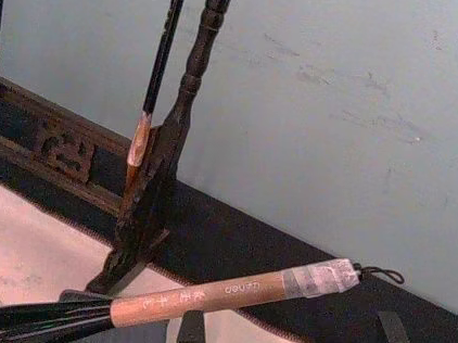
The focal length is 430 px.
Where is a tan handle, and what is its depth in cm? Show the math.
Pixel: (332, 276)
Edge pixels: (110, 317), (356, 272)
Apparent size = sqrt((356 - 110)^2 + (317 - 272)^2) = 250 px
True size ≈ 11.3 cm
Distance from the camera = focal length * true size / apparent size = 430 * 11.3 / 250 = 19.4 cm
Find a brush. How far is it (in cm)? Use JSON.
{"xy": [7, 332], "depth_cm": 19.1}
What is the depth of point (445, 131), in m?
0.401
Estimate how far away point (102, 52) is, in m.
0.469
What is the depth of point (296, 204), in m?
0.468
